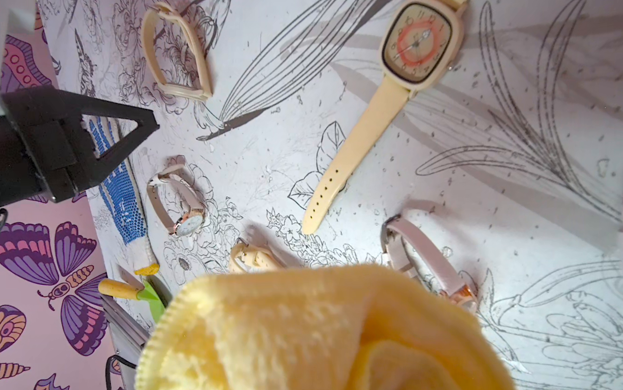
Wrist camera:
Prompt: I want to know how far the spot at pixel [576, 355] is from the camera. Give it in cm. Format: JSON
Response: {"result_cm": 14.3}

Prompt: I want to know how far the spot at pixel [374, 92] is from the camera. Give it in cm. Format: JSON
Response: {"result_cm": 17.6}

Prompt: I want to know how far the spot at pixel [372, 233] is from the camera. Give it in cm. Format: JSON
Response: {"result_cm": 19.5}

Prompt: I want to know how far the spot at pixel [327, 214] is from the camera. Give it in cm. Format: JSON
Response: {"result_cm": 21.5}

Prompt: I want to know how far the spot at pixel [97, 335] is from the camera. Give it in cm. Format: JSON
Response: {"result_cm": 67.3}

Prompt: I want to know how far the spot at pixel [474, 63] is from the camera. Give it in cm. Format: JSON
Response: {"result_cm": 14.6}

